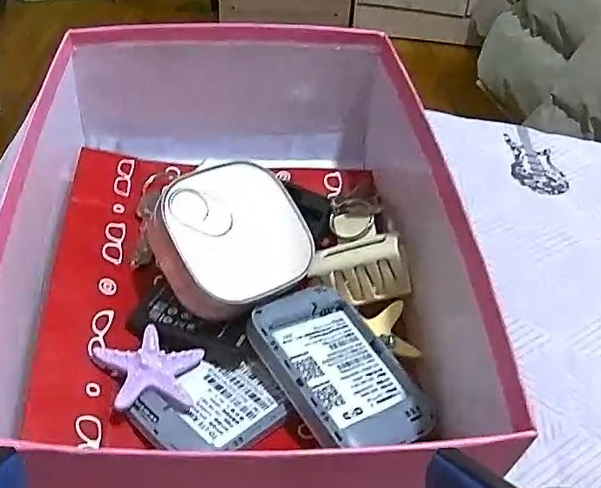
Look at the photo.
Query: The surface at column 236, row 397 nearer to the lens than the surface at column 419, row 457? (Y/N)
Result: N.
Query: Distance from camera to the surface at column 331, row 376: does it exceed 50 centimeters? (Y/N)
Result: N.
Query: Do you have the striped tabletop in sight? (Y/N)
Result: N.
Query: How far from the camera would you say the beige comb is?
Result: The camera is 34.3 centimeters from the beige comb.
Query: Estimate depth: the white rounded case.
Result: Maybe 30.9 centimeters.
